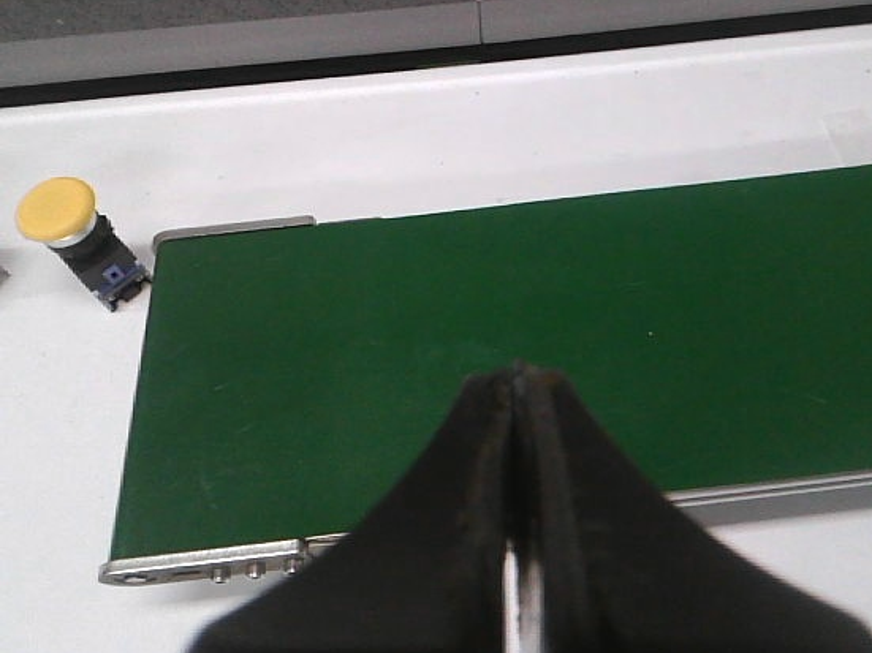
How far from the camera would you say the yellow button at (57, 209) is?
15.2 in
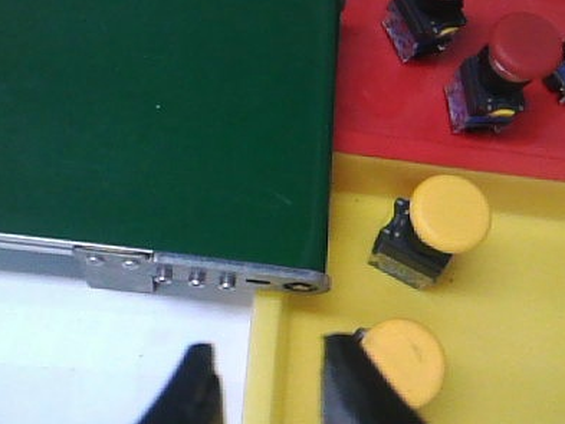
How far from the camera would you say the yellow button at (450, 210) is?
12.7 in
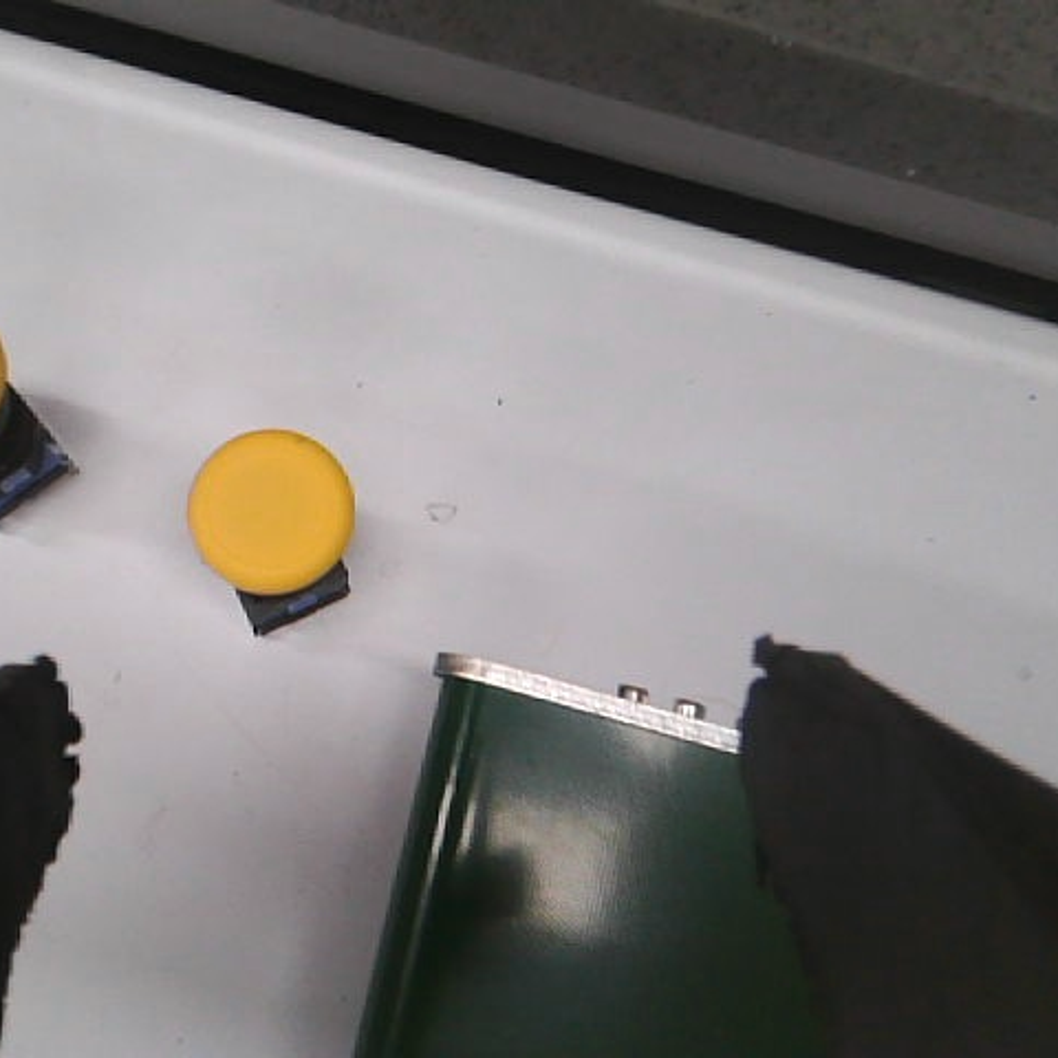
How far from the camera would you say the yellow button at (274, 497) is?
9.8 in
